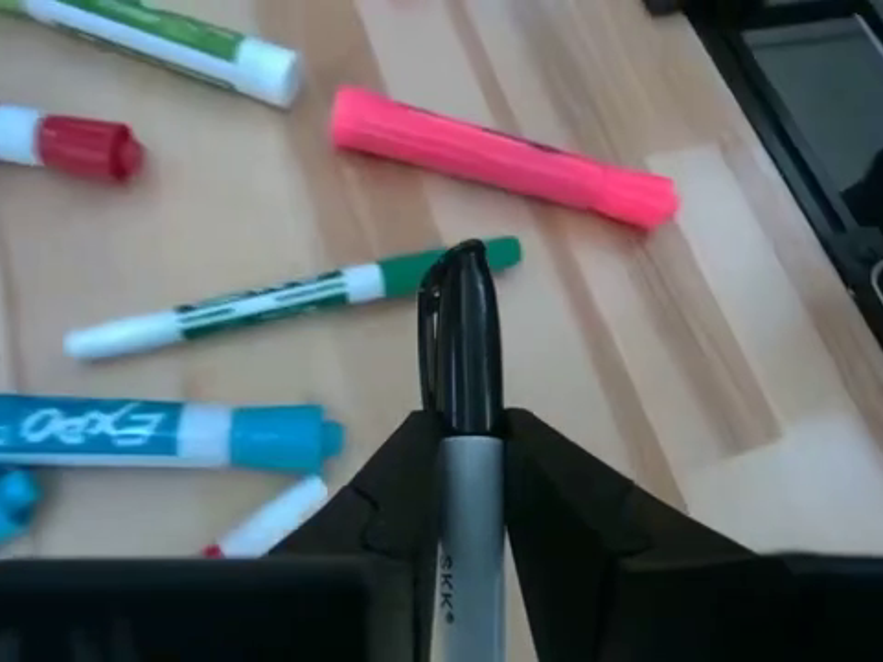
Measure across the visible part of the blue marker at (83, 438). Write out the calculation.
Real span ≈ 1.7 cm
Edges: (83, 465), (85, 397)
Span in the image = √((85 − 83)² + (465 − 397)²) = 68 px
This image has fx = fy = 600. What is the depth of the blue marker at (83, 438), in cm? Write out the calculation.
Depth = focal length × real span ÷ span in the image = 600 × 1.7 ÷ 68 = 15.0 cm
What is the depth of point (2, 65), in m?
0.198
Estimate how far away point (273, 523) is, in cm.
15.3
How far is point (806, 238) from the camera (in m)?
0.222
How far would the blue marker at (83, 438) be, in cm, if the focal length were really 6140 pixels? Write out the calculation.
Depth = focal length × real span ÷ span in the image = 6140 × 1.7 ÷ 68 = 153.5 cm
